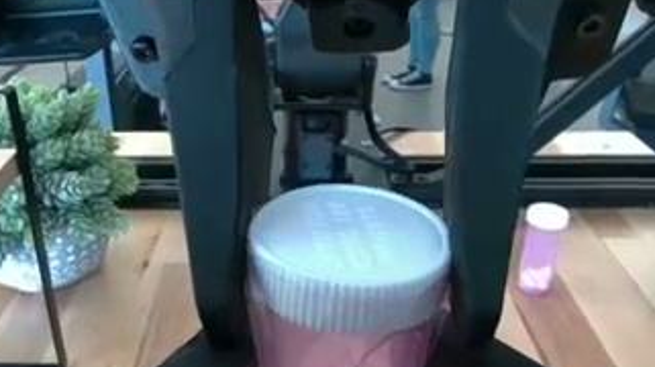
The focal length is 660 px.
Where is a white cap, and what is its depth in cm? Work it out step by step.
Position in the image: (349, 253)
Opposite edges: (252, 259), (447, 259)
Apparent span = 447 - 252 = 195 px
True span ~ 2.7 cm
Depth = focal length * true span / apparent span = 660 * 2.7 / 195 = 9.1 cm
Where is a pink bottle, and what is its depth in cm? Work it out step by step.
Position in the image: (545, 217)
Opposite edges: (537, 294), (548, 205)
Apparent span = sqrt((548 - 537)**2 + (294 - 205)**2) = 90 px
True span ~ 6.5 cm
Depth = focal length * true span / apparent span = 660 * 6.5 / 90 = 47.7 cm
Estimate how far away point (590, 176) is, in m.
0.61
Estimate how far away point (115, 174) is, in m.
0.46
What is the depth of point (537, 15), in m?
0.09
